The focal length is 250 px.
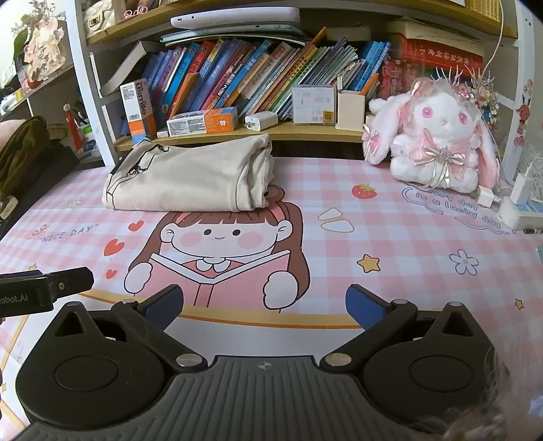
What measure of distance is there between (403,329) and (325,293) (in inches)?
6.21

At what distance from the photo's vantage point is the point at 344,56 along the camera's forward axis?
15.16 inches

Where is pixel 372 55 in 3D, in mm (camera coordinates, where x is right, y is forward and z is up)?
(213, 375, 330)

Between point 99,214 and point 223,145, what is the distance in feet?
0.796

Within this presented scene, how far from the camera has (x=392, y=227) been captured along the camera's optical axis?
28.1 centimetres

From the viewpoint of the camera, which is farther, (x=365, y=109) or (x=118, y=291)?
(x=365, y=109)

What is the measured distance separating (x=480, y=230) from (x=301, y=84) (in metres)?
0.396

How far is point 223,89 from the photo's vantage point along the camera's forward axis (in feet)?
1.521

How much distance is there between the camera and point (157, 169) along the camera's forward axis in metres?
0.362

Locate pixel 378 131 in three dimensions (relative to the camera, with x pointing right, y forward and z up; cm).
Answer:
(18.3, 35.1, 15.0)

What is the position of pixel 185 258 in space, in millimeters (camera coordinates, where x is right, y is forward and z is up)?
(-86, 275, -36)

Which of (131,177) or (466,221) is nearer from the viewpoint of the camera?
(466,221)

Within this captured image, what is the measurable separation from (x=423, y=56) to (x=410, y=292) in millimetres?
452

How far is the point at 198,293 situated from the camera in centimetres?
23.6

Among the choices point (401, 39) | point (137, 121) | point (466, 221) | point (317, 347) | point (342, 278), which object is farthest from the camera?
point (137, 121)

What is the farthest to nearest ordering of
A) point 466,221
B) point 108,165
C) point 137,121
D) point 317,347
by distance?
1. point 108,165
2. point 137,121
3. point 466,221
4. point 317,347

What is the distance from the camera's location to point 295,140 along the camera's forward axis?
0.464 meters

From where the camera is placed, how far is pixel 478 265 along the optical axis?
0.702 ft

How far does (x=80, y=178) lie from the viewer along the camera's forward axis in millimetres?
516

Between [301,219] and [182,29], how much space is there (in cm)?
49.2

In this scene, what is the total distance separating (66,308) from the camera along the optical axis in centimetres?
6.7

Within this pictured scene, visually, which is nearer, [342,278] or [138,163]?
[342,278]

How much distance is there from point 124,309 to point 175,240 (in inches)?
9.07
